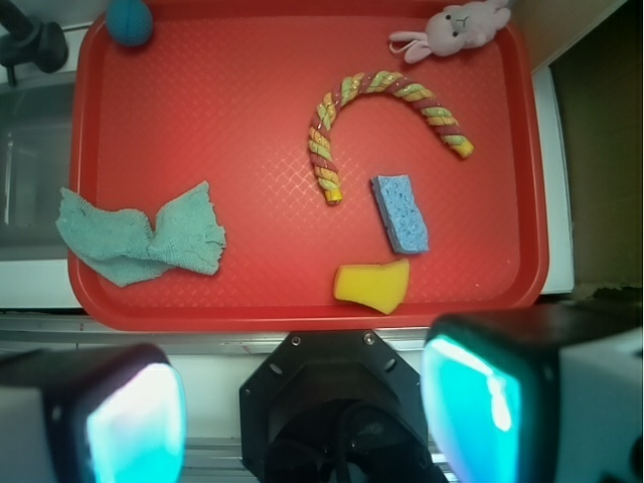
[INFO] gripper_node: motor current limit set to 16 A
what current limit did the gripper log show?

The log shows a motor current limit of 16 A.

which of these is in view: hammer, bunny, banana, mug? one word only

Bunny

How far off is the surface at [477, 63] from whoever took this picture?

0.300 meters

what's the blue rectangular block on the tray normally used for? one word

Cleaning

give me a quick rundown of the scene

A red tray holds a handful of soft items, including a plush bunny, a twisted rope, a teal cloth, a blue ball, a blue sponge and a yellow piece that looks like foam or sponge. Black gripper hardware with two bright cyan-lit parts is at the bottom of the frame.

